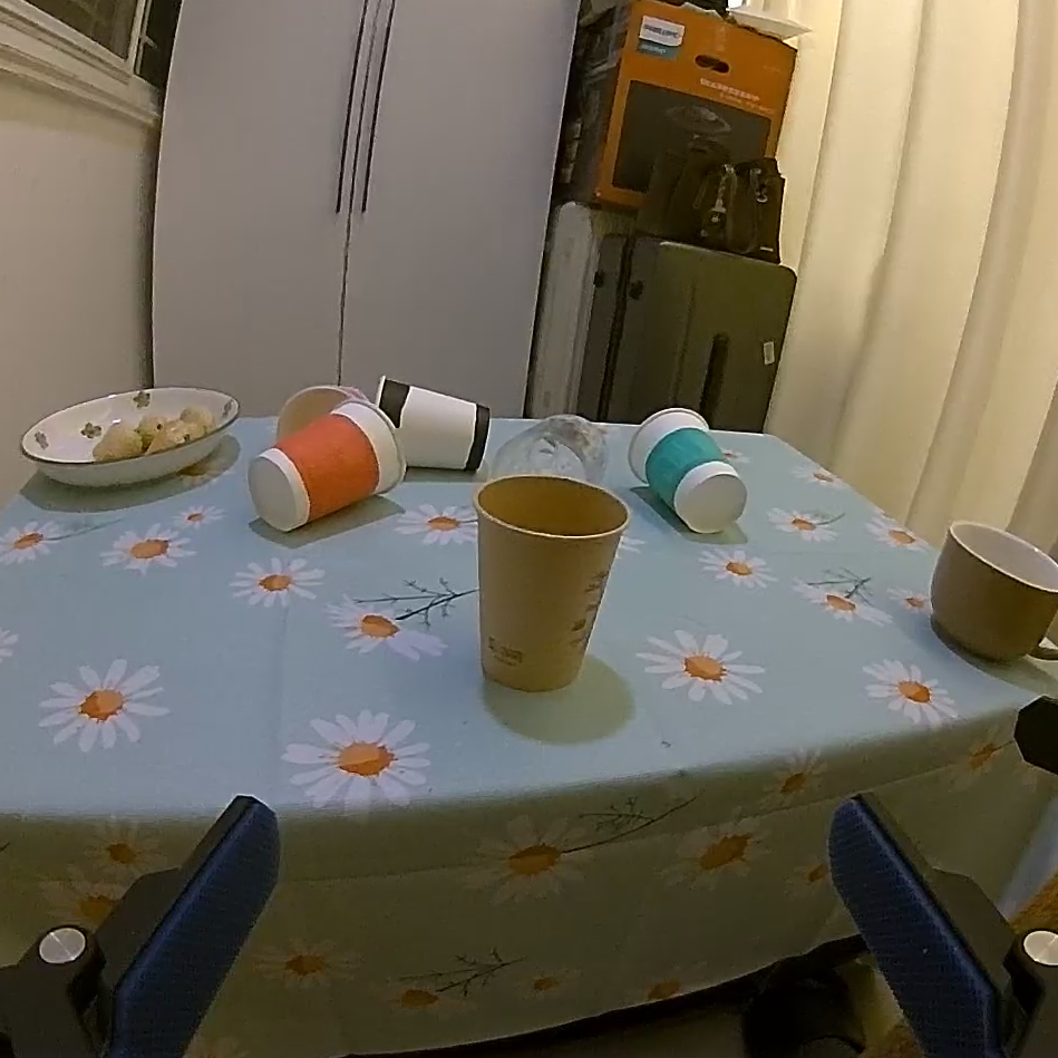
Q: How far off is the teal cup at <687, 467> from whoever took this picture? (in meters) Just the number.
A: 0.508
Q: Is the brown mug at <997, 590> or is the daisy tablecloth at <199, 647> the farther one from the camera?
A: brown mug
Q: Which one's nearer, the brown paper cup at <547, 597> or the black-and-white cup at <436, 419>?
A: brown paper cup
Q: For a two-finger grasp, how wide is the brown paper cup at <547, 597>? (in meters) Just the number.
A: 0.058
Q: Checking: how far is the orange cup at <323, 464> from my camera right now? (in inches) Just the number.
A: 16.8
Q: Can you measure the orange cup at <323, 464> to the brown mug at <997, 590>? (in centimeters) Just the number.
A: 45.0
